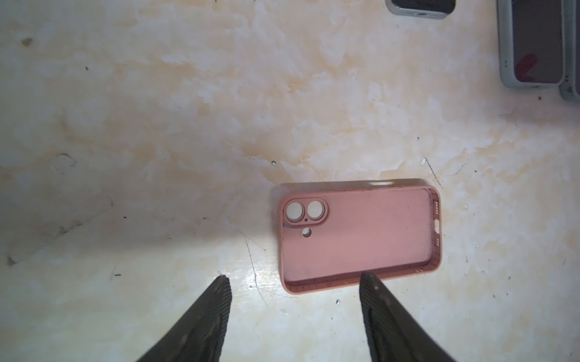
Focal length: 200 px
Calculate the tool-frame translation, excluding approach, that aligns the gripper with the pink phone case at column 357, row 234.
5.8 centimetres right; 3.8 centimetres down
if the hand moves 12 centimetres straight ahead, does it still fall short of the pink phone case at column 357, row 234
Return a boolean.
False
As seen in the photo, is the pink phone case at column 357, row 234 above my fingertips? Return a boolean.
True
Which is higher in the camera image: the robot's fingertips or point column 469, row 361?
The robot's fingertips
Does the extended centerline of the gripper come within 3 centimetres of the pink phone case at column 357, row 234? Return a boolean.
False
